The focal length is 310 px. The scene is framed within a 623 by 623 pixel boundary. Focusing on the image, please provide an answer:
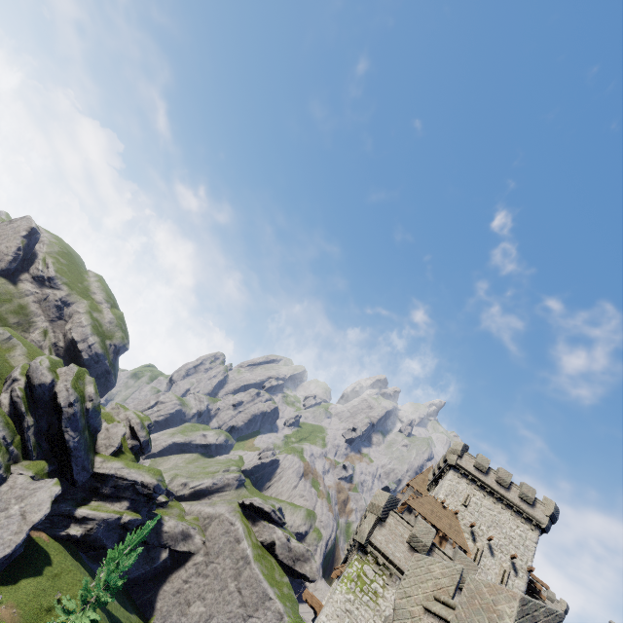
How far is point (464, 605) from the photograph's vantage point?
7152mm

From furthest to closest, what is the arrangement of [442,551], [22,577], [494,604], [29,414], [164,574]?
[164,574] → [29,414] → [22,577] → [442,551] → [494,604]

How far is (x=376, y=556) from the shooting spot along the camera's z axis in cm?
2180

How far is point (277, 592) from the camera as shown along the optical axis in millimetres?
48562

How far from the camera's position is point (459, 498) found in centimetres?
3534

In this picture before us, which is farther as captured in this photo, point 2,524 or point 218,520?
point 218,520

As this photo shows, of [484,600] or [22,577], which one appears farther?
[22,577]

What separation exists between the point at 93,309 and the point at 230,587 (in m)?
62.0

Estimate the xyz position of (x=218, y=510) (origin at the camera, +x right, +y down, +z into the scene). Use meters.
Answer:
(-17.86, 38.24, 59.84)

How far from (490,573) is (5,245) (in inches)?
3716

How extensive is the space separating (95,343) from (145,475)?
31.8 meters

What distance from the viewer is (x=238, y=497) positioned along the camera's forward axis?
238ft

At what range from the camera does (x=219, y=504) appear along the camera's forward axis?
62438 mm

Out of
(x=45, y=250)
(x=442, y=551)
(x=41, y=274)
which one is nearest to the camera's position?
(x=442, y=551)

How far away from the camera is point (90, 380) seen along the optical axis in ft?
160

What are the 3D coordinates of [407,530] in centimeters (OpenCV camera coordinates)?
(699, 1593, 2270)

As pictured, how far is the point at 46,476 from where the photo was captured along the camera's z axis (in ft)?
137

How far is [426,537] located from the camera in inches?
864

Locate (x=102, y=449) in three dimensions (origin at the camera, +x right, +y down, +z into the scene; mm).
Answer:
(-33599, 22165, 50125)

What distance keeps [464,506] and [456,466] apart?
13.5 ft

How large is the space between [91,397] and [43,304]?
31784mm

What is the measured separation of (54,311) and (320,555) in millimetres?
79139

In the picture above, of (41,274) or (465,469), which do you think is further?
(41,274)
